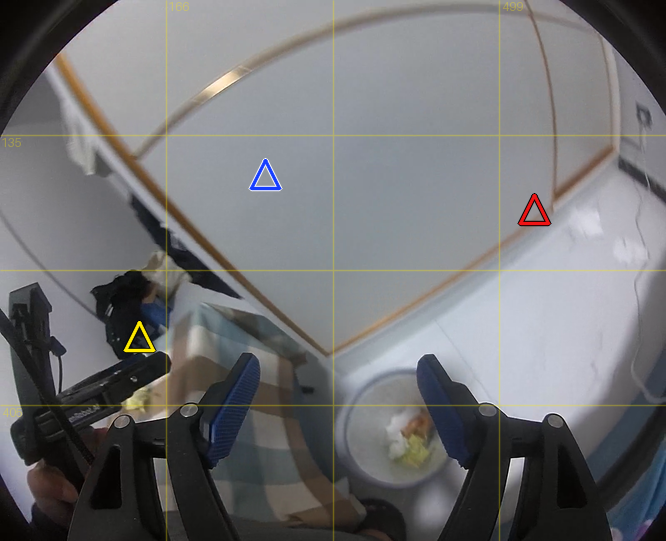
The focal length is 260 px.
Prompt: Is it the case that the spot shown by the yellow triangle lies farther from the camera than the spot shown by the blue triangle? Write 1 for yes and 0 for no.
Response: 1

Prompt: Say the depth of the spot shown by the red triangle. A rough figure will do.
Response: about 52 cm

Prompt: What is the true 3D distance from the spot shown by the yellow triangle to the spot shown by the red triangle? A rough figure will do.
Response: about 177 cm

